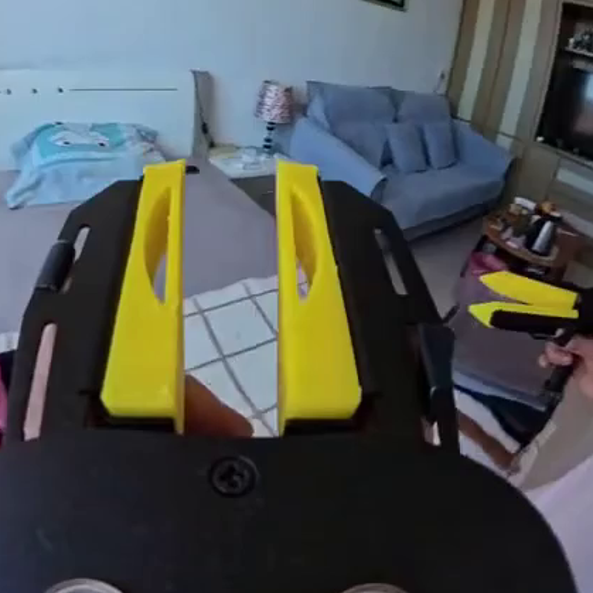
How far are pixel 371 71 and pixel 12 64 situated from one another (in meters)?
4.125

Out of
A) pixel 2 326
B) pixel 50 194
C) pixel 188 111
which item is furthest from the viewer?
pixel 188 111

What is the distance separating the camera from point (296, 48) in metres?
3.617

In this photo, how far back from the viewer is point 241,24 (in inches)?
121.70

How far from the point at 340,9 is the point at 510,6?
300.9 cm

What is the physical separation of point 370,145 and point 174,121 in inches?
91.26

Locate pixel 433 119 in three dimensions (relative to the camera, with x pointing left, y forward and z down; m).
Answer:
(-2.010, 5.059, -2.318)

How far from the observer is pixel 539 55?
4.461m

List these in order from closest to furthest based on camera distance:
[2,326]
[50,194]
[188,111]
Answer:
1. [2,326]
2. [50,194]
3. [188,111]

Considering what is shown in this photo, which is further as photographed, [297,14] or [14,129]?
[297,14]

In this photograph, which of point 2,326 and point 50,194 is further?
point 50,194

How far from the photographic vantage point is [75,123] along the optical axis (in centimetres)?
268.7

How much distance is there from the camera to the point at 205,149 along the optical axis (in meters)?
3.586

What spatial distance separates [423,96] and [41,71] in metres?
4.804

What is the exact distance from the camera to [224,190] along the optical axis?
3035 mm

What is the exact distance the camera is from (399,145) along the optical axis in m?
4.625

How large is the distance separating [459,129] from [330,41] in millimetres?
2543

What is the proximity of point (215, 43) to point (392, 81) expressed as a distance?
2.758 meters

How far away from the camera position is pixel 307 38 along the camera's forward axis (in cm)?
363.4

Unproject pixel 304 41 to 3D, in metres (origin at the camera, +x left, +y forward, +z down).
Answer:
(-0.179, 3.634, -2.655)

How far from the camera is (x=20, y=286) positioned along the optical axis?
1.717m

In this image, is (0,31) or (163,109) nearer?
(0,31)

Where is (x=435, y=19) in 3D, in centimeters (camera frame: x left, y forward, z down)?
(-219.7, 460.5, -372.8)
